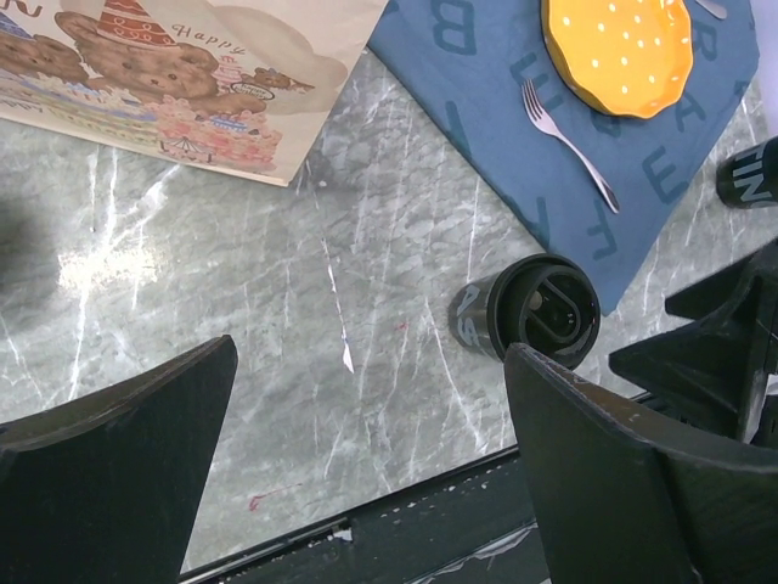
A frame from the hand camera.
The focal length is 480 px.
[request] If the cup must end up exactly halfway across the photo, which way does it travel, right or left?
(A) right
(B) left
[reply] B
[request] Within the frame, could more equal-width items be lined up side by side to the right of the cup than to its left?
(A) no
(B) yes
[reply] A
